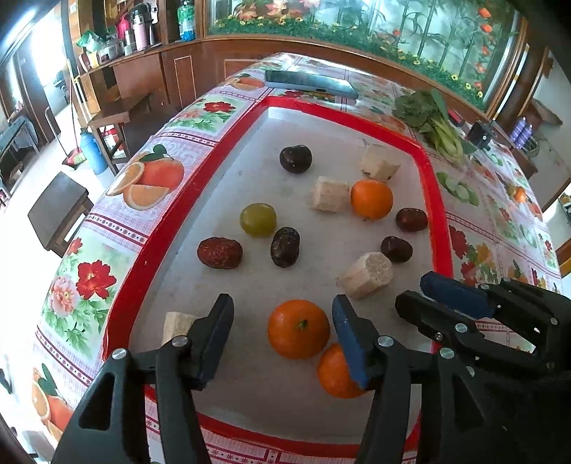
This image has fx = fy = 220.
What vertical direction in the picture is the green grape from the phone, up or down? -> down
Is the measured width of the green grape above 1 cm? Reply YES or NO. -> YES.
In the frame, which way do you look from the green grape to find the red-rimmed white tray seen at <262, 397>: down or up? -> down
